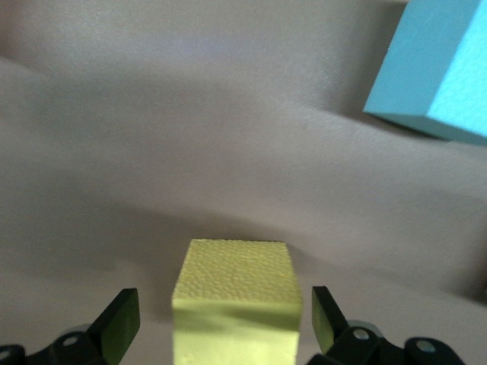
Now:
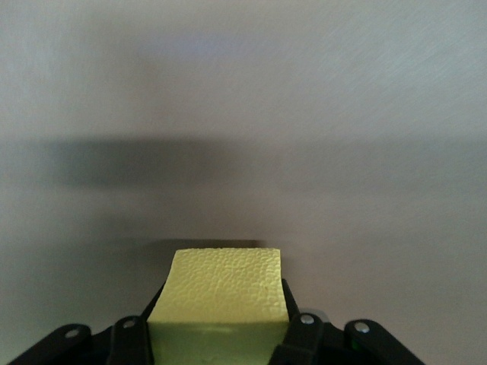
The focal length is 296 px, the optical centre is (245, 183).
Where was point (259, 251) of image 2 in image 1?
moved
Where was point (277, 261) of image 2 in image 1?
moved
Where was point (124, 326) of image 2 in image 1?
on the gripper
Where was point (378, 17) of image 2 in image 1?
out of view
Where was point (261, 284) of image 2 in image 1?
moved
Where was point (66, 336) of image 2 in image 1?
on the gripper
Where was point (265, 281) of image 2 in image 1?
moved
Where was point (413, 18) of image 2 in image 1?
out of view
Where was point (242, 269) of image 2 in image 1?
moved
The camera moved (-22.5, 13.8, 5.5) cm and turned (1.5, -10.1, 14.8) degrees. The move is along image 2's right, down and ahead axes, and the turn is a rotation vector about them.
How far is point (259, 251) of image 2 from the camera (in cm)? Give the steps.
Match in image 1: it moved, so can't triangulate
Depth ≈ 15.3 cm
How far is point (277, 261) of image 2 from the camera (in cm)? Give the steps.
Match in image 1: it moved, so can't triangulate
Depth ≈ 14.5 cm
